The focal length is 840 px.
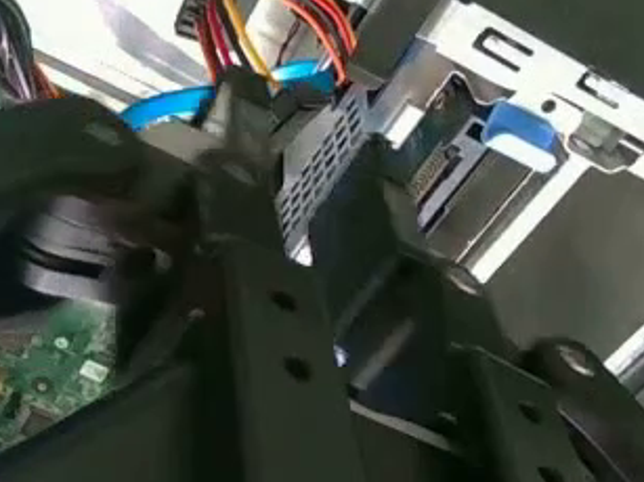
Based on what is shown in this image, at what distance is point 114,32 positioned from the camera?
1.101 ft

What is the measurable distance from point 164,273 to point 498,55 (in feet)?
0.30

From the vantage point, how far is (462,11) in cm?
16.2

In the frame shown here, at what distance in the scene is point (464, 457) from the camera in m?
0.09

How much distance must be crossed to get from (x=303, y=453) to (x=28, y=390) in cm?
39.3

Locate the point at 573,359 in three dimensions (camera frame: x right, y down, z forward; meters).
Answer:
(0.036, 0.017, 0.124)

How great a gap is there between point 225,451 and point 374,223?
0.07m

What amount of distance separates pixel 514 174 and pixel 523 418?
117mm

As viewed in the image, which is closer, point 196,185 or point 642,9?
point 196,185

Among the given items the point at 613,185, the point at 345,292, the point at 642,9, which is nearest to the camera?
the point at 345,292

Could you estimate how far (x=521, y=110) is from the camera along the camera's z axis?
0.19 metres

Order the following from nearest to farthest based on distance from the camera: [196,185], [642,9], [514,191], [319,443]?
[319,443], [196,185], [642,9], [514,191]

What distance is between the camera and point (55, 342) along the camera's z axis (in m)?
0.41

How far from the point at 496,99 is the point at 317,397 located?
0.12 metres

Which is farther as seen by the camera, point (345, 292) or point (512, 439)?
point (345, 292)

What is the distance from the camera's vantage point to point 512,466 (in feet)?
0.28

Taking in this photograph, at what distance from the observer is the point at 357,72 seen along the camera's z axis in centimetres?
16.9

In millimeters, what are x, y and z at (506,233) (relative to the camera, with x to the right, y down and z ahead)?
(46, -2, 214)

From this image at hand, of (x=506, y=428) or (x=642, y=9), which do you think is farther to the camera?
(x=642, y=9)

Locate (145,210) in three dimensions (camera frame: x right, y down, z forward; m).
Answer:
(-0.022, -0.004, 0.105)

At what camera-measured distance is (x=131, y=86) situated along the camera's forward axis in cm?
35.0

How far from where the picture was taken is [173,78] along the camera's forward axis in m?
0.35

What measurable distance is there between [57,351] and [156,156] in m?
0.33
